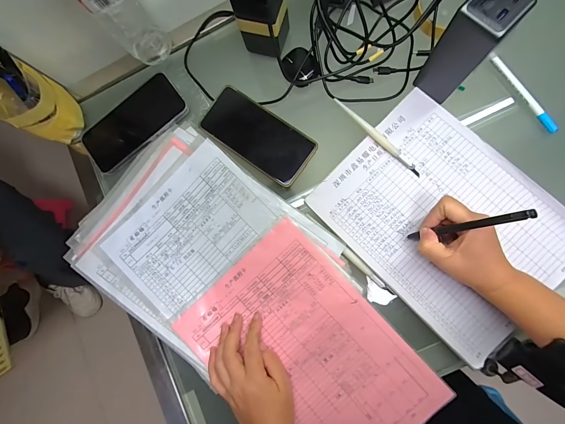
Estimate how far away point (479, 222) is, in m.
0.292
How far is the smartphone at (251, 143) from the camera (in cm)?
39.3
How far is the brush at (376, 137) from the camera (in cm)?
37.8
